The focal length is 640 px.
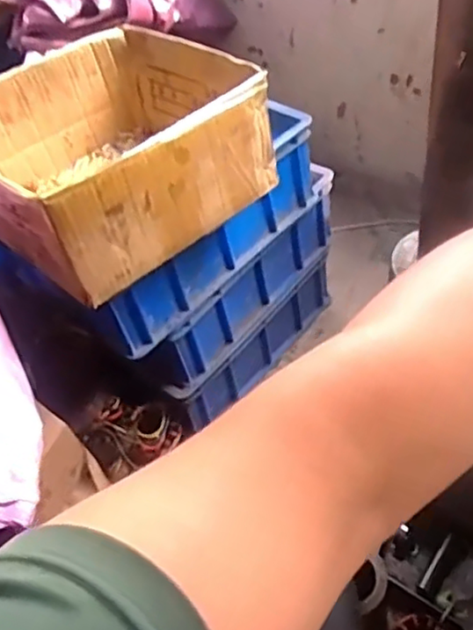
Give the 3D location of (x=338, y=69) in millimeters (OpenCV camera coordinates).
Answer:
(207, -497, 1262)

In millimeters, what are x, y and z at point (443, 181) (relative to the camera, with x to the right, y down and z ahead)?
(186, -121, 556)

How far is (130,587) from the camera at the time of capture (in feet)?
0.69

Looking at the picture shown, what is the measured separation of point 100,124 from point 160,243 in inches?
11.20

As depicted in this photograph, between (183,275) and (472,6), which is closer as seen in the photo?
(472,6)

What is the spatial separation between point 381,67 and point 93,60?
63.8 centimetres

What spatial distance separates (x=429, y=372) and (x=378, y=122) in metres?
1.20

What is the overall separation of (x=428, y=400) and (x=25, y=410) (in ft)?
1.30

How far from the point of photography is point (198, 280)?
33.90 inches

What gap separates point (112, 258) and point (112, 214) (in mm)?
50

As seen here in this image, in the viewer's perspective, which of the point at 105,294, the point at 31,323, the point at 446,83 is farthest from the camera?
the point at 31,323

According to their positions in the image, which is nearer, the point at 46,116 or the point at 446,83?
the point at 446,83

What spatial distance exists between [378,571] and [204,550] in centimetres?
61.3

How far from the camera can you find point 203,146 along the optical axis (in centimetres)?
66.8

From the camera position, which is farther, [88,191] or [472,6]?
[88,191]

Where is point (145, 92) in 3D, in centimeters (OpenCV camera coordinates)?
(-12.3, -30.7, 88.1)

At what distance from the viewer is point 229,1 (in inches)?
52.00

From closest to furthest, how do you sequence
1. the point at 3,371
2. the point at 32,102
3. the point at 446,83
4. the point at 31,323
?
1. the point at 446,83
2. the point at 3,371
3. the point at 32,102
4. the point at 31,323

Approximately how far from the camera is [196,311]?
88.3 centimetres

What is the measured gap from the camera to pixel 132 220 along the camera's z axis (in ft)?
2.14

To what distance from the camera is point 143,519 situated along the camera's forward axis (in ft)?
0.75

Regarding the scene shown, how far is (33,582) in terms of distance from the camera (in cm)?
21.1

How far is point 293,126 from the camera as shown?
86.3 cm
